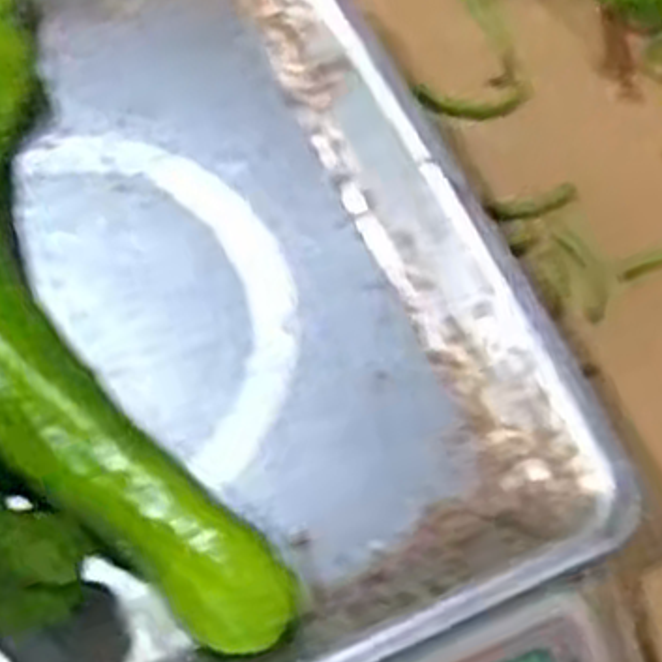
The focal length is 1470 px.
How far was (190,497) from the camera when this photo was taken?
0.368m

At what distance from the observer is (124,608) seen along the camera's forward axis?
0.377m

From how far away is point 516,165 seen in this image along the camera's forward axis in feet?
1.845

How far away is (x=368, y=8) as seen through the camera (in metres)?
0.592

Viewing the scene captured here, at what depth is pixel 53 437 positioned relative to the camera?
0.366m

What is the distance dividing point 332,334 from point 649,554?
16.2 cm

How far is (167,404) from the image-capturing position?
1.319ft

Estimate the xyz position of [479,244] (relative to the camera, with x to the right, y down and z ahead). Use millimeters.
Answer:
(41, -24, 411)

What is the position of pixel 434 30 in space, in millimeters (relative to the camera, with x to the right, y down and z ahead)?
(41, -121, 591)

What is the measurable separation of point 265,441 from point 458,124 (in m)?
0.211

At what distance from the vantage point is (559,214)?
0.551 metres

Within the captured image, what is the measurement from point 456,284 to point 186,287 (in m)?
0.077

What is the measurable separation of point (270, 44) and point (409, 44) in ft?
0.518

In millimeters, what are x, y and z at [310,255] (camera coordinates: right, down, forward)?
(-6, -22, 423)

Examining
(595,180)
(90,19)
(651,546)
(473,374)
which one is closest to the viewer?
(473,374)

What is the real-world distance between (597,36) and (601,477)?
256 mm

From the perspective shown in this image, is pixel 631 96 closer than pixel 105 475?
No

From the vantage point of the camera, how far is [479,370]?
15.91 inches

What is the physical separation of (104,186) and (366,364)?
0.094 m

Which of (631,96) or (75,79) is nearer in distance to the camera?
(75,79)

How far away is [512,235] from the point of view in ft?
1.800

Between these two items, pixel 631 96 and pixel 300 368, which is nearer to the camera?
pixel 300 368

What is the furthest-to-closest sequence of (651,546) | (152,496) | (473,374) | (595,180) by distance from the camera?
1. (595,180)
2. (651,546)
3. (473,374)
4. (152,496)
